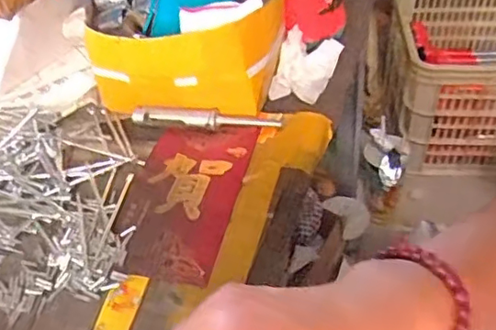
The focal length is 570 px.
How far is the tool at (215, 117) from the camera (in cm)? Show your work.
Edges: (131, 116), (283, 122)
Physical size parallel to the image plane ≈ 13.5 cm
Size in the image = √((283 - 131)² + (122 - 116)²) = 152 px
Depth = focal length × physical size / size in the image = 570 × 13.5 / 152 = 50.6 cm
